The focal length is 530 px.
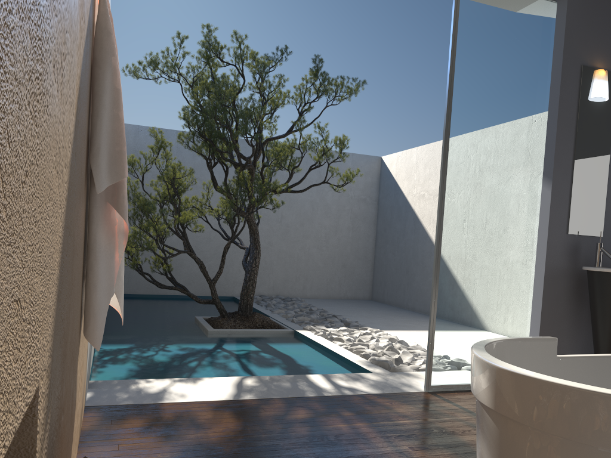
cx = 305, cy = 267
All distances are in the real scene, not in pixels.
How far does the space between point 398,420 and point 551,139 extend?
2.43m

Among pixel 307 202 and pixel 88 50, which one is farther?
pixel 307 202

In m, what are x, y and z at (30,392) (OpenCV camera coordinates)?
(-0.43, 0.20, 0.82)

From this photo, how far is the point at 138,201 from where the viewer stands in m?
4.89

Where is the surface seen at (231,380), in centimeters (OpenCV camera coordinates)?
(-53, 82, 379)

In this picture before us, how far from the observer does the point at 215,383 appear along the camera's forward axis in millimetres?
3685

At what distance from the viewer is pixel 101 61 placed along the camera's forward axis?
6.82ft

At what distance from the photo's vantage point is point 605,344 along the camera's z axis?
3.68 metres

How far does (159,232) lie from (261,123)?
150cm

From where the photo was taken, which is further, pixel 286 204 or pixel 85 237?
pixel 286 204

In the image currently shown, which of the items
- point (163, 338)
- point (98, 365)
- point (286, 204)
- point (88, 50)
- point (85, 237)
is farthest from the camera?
point (286, 204)

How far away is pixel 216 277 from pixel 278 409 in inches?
125

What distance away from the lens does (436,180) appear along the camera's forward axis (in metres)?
8.32

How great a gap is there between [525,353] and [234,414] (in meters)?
1.73

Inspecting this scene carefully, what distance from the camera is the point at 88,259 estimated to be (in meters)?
2.16

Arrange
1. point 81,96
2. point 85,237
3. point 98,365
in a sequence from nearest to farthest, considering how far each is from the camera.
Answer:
point 81,96 < point 85,237 < point 98,365

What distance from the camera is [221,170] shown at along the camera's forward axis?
9.06 meters

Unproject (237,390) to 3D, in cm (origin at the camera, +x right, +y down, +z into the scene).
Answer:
(-46, 83, 354)

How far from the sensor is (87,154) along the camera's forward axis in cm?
208

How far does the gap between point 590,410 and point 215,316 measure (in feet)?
19.3

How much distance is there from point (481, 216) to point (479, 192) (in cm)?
18

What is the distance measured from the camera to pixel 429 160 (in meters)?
8.52

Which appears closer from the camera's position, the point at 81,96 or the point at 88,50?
the point at 81,96
